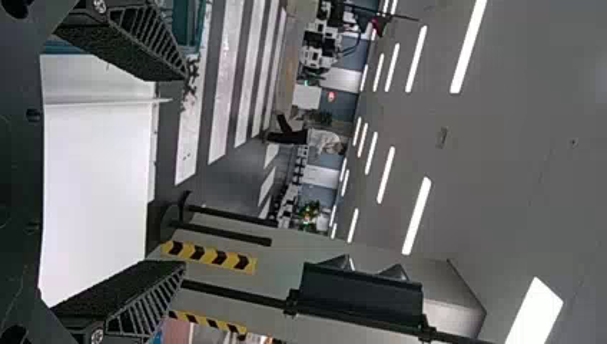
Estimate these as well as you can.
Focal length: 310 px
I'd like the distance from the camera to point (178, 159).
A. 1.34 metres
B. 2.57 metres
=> B.
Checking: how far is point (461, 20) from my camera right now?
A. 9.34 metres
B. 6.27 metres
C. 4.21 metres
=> C.
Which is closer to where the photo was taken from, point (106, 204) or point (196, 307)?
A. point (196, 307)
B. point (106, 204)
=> B.
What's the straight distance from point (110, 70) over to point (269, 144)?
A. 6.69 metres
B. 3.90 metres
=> A.
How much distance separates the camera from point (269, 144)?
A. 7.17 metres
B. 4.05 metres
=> A.
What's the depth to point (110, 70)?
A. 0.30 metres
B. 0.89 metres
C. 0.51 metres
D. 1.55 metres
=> C.
